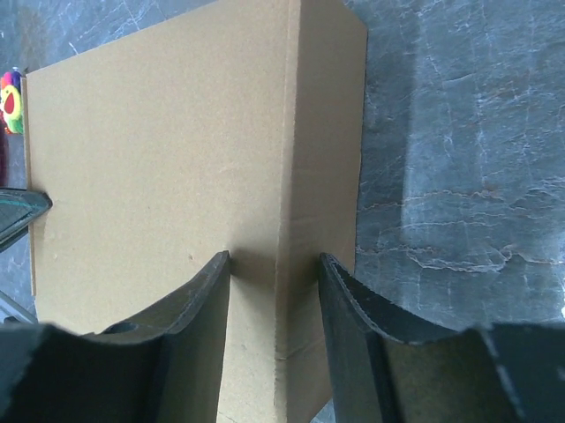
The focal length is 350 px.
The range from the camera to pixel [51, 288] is 266 millimeters.
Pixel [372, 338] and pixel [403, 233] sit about 110 millimeters from each other.
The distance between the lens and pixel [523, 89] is 132 millimeters.
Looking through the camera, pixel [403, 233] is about 164 millimeters away.
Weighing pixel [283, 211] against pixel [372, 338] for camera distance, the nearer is pixel [372, 338].
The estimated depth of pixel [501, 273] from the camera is 141 millimeters.
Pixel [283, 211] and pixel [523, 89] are 104 millimeters apart.
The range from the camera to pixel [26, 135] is 276 millimeters.
